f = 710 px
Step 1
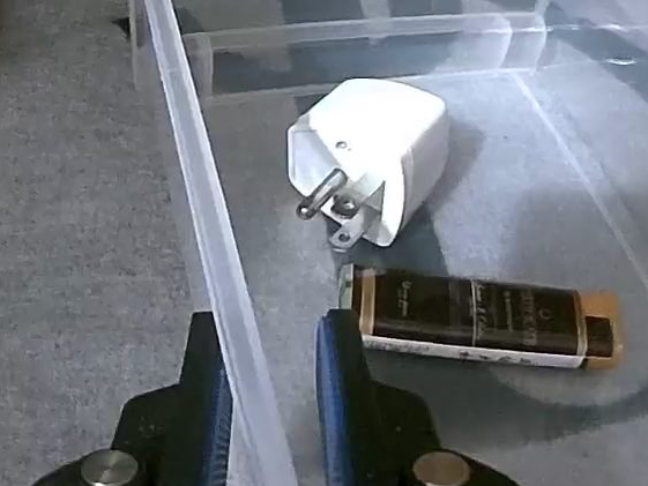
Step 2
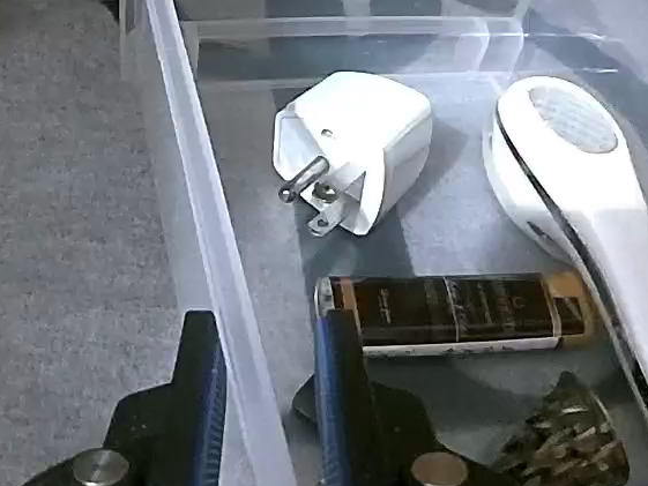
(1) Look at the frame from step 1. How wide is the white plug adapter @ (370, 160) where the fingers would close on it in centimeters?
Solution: around 4.5 centimetres
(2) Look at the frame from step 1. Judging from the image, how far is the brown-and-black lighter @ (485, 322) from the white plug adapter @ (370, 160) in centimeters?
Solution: around 5.2 centimetres
